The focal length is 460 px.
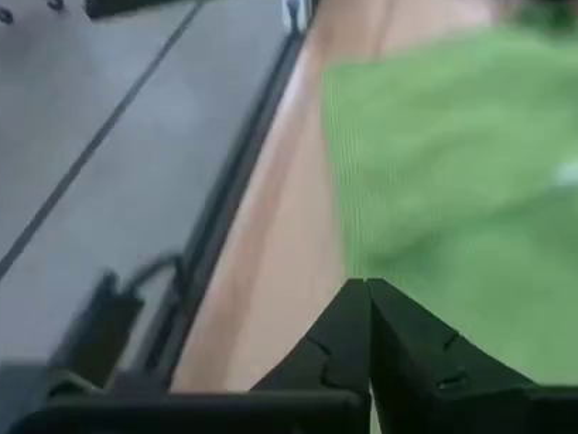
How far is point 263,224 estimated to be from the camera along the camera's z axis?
0.748 feet

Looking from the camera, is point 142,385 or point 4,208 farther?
point 4,208

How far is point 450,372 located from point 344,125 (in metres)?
0.21

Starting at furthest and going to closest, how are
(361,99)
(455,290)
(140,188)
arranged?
(140,188) → (361,99) → (455,290)

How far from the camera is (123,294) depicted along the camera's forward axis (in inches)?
7.37

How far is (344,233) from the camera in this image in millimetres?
205

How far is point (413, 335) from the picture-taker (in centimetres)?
7.3

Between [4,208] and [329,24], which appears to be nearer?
[329,24]

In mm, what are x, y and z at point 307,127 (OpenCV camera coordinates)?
(11, -52, 269)

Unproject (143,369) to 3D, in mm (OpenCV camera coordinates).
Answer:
(-59, 63, 192)

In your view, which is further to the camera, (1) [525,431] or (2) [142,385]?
(2) [142,385]

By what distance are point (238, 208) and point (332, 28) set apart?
0.18 m

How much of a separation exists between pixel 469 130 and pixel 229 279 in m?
0.13

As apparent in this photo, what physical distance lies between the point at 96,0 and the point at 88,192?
1279 millimetres

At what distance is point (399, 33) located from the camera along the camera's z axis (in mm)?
307

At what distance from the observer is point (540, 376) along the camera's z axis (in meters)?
0.14

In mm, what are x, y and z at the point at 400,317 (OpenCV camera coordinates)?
(20, 18, 81)

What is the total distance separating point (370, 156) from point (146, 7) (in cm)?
39.0

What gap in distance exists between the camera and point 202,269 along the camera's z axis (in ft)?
0.73

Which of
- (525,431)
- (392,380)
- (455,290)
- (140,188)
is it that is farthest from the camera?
(140,188)

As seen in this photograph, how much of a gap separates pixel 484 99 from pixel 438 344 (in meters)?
0.19

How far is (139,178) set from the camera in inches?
63.90

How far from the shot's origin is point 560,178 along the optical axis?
0.18m
